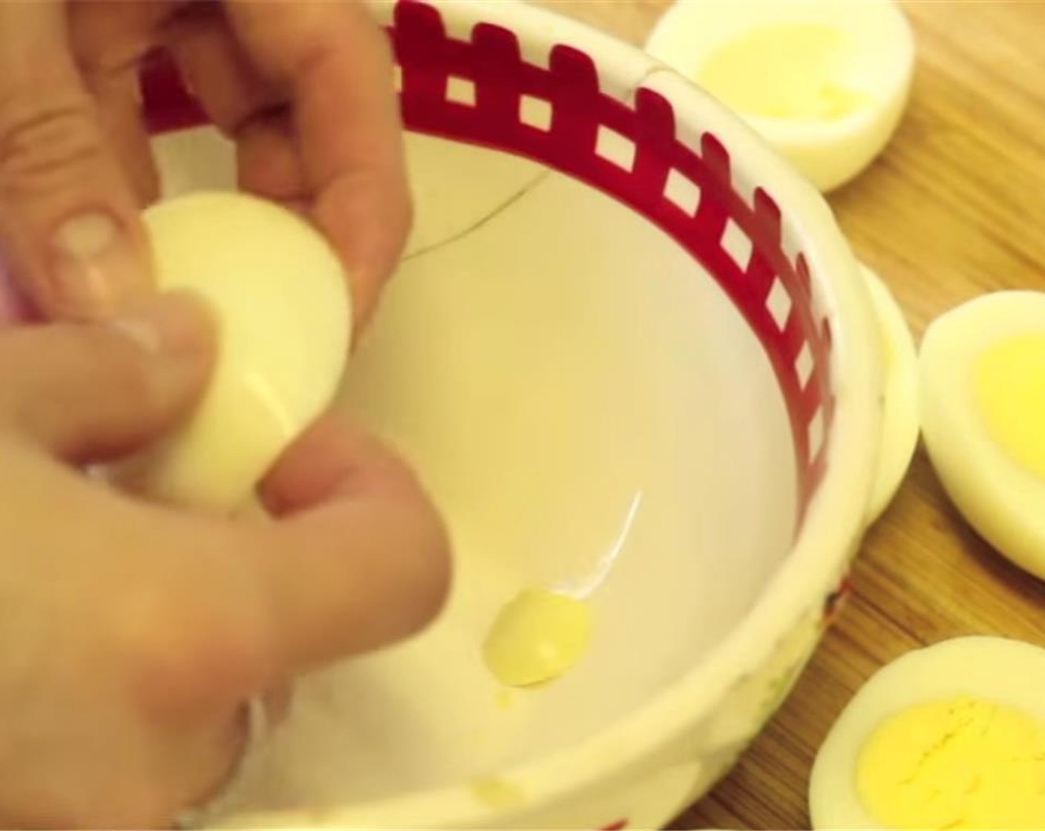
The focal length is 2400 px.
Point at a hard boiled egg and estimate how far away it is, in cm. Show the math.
Pixel: (253, 345)
Endpoints: (222, 508), (266, 201)
Size in the image = √((266 − 222)² + (508 − 201)²) = 310 px
True size ≈ 4.7 cm
Distance = focal length × true size / size in the image = 2400 × 4.7 / 310 = 36.4 cm
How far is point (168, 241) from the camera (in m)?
0.37
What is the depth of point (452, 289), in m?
0.45
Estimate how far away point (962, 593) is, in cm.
43.5
